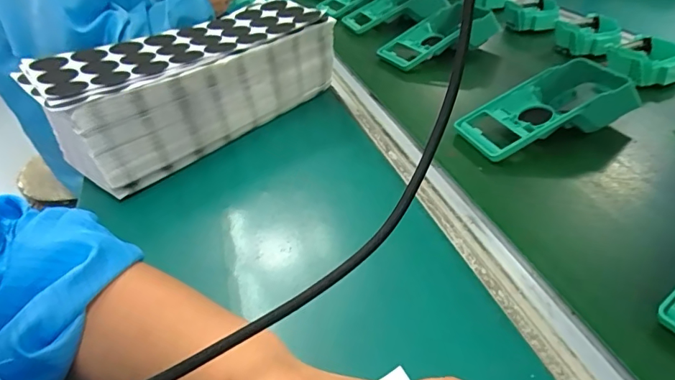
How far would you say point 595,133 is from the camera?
1.591ft

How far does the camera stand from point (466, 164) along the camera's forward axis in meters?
0.469

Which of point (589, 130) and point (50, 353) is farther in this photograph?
point (589, 130)

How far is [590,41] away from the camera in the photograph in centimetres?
64.4

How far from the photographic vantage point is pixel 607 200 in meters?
0.402

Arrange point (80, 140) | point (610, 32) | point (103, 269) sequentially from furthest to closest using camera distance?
point (610, 32)
point (80, 140)
point (103, 269)

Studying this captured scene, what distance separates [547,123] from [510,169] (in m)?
0.064

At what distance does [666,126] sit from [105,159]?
1.878 ft

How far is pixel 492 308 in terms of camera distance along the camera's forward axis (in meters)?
0.320

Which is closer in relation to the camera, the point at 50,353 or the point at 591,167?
the point at 50,353

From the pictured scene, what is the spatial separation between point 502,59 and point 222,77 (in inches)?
17.02

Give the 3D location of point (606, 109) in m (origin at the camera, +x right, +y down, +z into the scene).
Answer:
(0.279, -0.084, 0.470)

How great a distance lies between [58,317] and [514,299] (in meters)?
0.279

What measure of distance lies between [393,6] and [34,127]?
659 millimetres

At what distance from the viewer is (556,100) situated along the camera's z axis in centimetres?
53.5

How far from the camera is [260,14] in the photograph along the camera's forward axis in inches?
22.92

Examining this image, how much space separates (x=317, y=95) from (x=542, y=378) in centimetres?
43.9

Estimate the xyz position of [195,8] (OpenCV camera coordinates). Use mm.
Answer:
(-233, -299, 778)

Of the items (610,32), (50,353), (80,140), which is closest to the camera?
(50,353)

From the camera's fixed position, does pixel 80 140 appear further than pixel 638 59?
No

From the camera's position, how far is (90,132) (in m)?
0.417

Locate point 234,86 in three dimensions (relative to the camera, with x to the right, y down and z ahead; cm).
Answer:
(-10.9, -11.1, 50.2)

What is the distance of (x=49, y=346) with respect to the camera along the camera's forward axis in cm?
25.2
